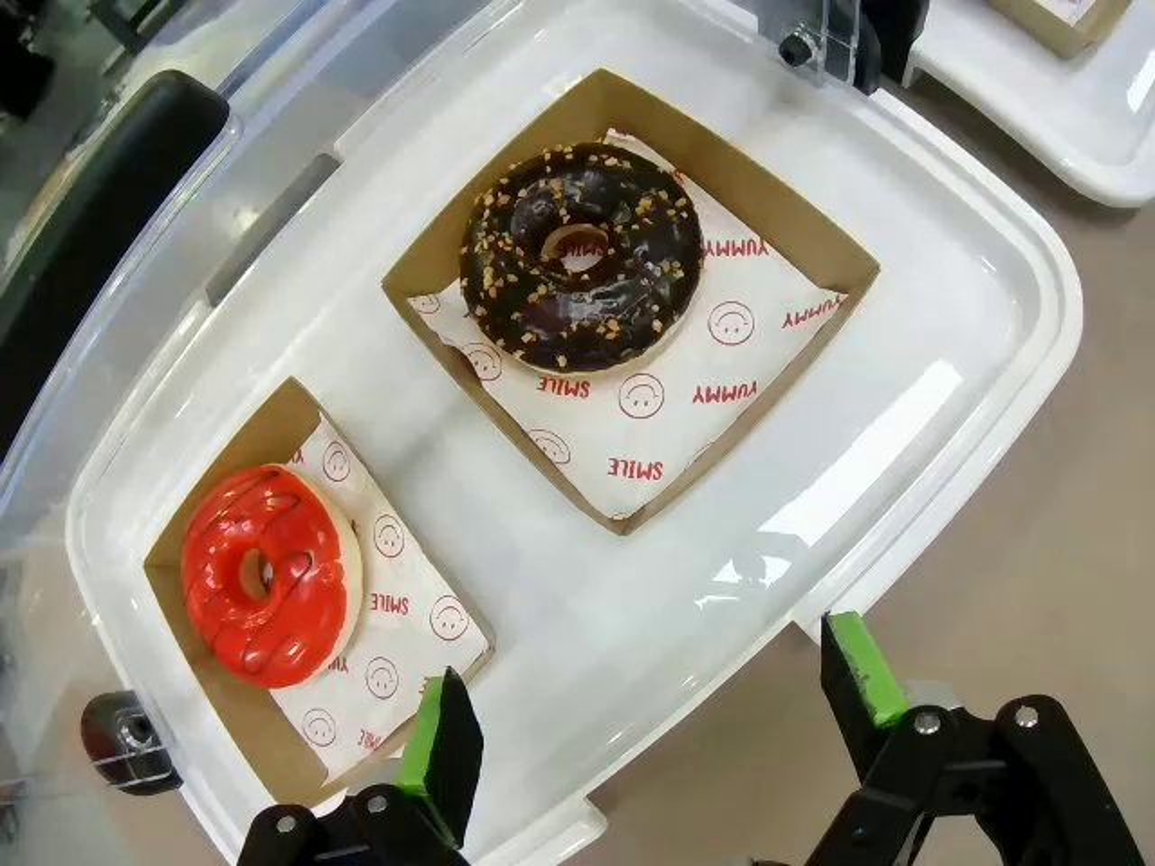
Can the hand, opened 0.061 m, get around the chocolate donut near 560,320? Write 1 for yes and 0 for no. 0
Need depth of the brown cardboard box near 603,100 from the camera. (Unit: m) 0.245 m.
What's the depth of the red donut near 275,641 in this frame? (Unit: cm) 24.2 cm.
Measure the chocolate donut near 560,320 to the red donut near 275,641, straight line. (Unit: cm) 17.3 cm.
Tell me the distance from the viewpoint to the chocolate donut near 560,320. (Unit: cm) 22.6 cm.
